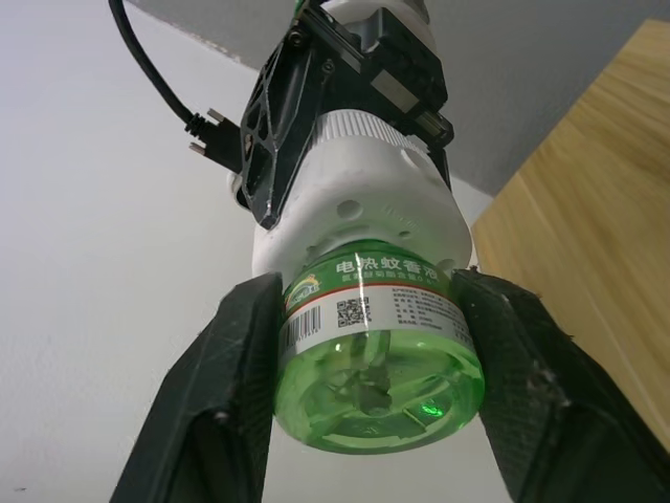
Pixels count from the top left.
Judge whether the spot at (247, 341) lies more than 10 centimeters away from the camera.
no
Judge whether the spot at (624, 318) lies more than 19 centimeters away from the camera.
yes
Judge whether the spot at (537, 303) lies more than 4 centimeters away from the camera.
yes
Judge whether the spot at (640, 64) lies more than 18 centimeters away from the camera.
yes
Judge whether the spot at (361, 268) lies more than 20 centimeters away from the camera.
no
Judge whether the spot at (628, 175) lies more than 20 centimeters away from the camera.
yes
